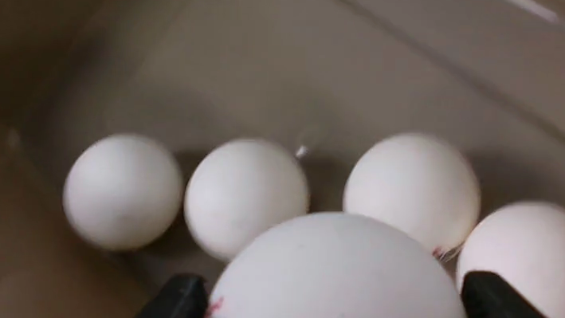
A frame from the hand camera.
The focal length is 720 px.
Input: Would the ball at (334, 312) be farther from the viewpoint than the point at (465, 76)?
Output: No.
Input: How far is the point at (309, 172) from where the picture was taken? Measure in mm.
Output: 281 mm.
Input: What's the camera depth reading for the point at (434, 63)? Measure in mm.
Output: 279 mm.
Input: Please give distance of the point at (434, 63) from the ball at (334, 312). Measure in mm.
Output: 195 mm.
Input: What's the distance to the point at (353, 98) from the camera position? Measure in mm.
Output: 286 mm.
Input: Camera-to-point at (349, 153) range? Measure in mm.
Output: 278 mm.
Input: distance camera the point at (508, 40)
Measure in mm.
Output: 271 mm.
